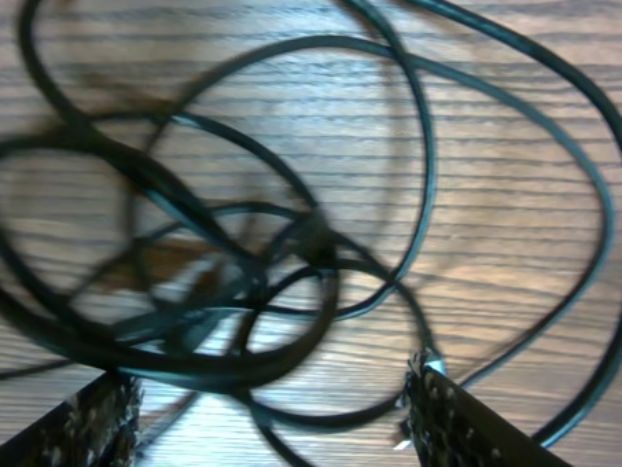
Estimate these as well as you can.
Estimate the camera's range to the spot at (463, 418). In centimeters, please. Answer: 7.2 cm
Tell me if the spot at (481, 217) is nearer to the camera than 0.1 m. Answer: no
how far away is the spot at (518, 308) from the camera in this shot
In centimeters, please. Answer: 23.2 cm
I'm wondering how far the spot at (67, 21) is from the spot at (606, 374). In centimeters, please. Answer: 31.4 cm
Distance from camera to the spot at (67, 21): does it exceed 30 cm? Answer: no
